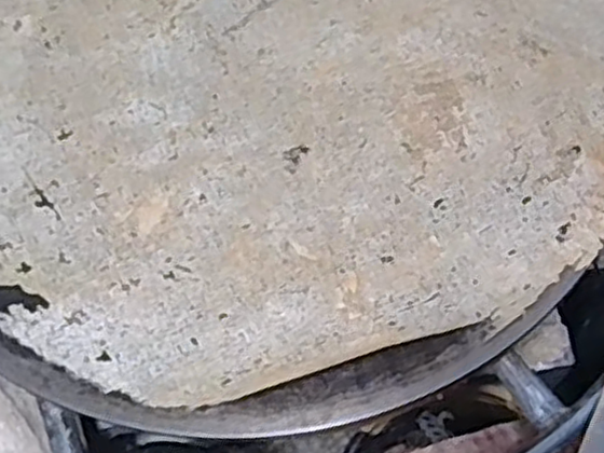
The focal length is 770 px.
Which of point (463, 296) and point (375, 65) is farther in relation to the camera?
point (375, 65)

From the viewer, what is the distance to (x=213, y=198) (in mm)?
550

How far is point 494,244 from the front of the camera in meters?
0.516

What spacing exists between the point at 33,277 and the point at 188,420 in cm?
14.0

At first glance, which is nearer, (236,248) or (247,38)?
(236,248)

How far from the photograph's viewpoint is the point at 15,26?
0.624 meters

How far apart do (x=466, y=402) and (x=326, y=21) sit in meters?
0.445

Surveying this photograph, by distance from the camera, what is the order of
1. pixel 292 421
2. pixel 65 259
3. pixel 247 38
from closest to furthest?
pixel 292 421, pixel 65 259, pixel 247 38

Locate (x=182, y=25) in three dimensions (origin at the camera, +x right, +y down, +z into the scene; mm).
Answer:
(-91, -157, 611)

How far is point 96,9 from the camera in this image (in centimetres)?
62.7

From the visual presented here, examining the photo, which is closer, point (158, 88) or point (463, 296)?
point (463, 296)

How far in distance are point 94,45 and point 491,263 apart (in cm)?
34.3

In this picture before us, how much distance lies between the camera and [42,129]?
58.3 cm

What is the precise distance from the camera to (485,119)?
55.1 cm

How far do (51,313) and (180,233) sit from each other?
0.093 m

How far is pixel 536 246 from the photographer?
51.2 centimetres

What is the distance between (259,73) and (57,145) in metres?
0.151

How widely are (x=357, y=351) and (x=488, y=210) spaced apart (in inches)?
5.38

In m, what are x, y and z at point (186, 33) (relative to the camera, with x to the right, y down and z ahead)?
(-0.088, -0.150, 0.607)

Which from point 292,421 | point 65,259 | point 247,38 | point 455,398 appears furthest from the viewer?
point 455,398

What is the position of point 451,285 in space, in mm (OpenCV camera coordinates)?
(100, 39, 509)

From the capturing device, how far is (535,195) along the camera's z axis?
0.526 meters

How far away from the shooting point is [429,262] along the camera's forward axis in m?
0.516
